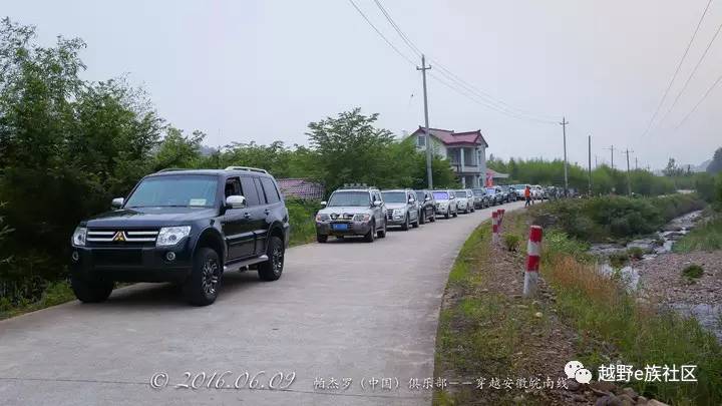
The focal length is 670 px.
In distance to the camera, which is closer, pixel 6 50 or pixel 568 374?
pixel 568 374

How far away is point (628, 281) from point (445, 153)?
2382 inches

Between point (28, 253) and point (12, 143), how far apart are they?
3.00m

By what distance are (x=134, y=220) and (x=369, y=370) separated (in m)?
4.21

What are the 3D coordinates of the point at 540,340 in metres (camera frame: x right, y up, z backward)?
(1.73, -1.32, -6.39)

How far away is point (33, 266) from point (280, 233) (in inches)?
158

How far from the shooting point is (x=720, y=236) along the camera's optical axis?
38.9m

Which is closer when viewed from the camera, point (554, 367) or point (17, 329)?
point (554, 367)

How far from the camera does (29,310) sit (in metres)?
8.76

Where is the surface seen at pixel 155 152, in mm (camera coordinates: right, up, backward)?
(-4455, 1089, -14453)

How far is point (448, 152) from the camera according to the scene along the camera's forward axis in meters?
76.4

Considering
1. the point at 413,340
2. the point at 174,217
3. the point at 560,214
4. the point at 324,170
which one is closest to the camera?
the point at 413,340

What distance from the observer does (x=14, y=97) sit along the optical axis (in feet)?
46.0

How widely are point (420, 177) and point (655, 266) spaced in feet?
77.6

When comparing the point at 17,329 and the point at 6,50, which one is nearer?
the point at 17,329

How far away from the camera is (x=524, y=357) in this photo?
584cm

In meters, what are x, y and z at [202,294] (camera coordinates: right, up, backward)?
(-2.08, -1.19, -8.70)

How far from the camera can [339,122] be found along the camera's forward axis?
35.7 meters

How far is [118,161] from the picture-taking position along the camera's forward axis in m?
12.0

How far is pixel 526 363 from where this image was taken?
5.66m

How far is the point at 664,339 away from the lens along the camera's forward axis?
23.2ft

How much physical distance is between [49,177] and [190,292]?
3918 mm

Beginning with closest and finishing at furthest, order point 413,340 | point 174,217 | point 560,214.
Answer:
point 413,340, point 174,217, point 560,214
